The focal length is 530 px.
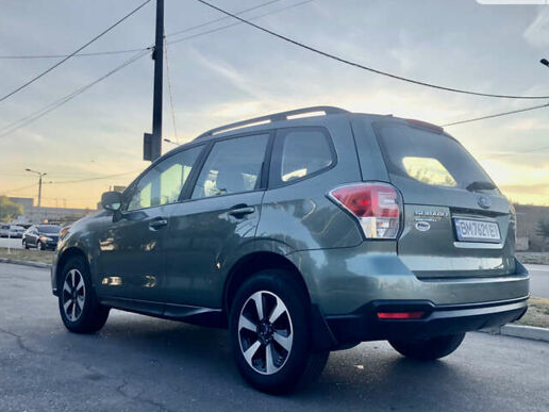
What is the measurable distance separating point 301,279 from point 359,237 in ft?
1.68

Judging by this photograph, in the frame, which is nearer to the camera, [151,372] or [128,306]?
[151,372]

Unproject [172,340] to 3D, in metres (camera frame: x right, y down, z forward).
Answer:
(-1.00, 1.33, 5.26)

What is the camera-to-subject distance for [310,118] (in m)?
3.73

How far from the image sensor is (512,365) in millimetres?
4392

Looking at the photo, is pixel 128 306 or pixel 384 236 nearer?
pixel 384 236

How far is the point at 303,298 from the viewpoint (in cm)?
327

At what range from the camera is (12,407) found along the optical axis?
10.4 feet

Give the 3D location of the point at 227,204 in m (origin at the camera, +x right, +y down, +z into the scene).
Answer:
(-0.35, -0.01, 3.92)

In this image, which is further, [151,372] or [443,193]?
[151,372]

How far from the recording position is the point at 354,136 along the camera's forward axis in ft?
11.0

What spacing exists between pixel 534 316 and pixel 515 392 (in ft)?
10.8

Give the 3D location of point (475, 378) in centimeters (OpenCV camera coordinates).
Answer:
(152, 131, 393)

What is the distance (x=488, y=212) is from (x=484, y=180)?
1.10 ft

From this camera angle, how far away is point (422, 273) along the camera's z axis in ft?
10.0

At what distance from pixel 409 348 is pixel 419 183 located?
183 cm

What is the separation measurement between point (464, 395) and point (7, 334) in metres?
4.32

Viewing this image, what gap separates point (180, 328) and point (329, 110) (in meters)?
3.36

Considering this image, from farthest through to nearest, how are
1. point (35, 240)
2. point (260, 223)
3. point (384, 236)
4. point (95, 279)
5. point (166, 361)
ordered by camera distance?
point (35, 240)
point (95, 279)
point (166, 361)
point (260, 223)
point (384, 236)

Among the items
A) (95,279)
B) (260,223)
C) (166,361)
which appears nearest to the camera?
(260,223)

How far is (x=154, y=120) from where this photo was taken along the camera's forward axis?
12.9 m

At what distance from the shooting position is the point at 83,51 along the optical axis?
63.4ft

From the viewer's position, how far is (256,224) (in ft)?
11.8
